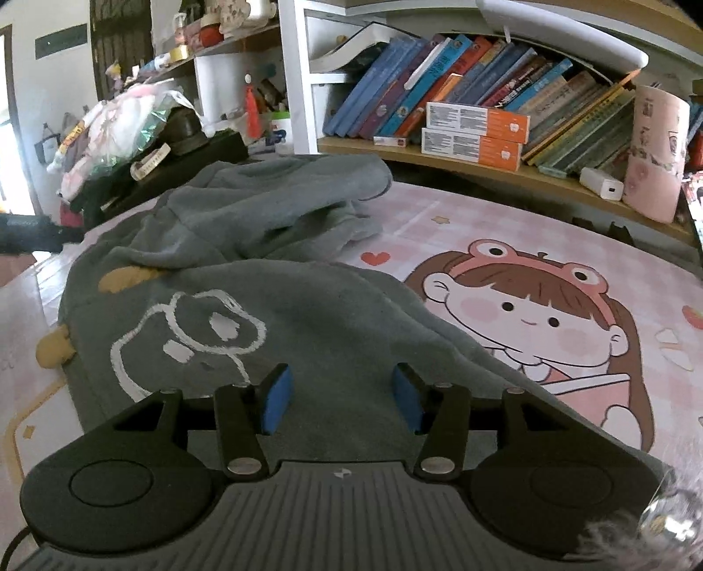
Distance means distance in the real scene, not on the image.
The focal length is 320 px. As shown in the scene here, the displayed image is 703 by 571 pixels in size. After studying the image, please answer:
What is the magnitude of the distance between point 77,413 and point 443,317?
253 mm

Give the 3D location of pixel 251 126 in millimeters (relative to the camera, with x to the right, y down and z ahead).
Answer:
(-184, -348, 608)

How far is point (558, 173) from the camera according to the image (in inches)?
14.04

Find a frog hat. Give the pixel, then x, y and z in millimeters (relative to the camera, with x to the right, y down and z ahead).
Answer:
(540,265), at (182, -24, 257)

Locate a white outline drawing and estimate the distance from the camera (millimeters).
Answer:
(185, 334), 199 millimeters

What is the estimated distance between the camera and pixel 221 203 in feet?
0.994

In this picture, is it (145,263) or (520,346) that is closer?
(520,346)

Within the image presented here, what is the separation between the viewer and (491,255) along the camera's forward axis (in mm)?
276

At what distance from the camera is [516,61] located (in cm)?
32.4

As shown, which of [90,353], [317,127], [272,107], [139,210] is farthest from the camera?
[272,107]

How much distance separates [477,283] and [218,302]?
0.634 ft

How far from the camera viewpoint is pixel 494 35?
0.326 meters

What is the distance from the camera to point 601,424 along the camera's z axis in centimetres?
12.7

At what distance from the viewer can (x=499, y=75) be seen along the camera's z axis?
357mm

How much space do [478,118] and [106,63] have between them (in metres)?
2.450

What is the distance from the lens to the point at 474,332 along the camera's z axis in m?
0.199

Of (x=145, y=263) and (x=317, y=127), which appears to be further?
(x=317, y=127)

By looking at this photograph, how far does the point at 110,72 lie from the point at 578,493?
241.4cm

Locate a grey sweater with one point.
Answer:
[281,316]

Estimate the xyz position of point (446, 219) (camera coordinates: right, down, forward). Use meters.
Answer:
(0.118, -0.081, 0.345)

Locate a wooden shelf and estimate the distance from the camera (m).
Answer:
(483, 169), 0.394 m
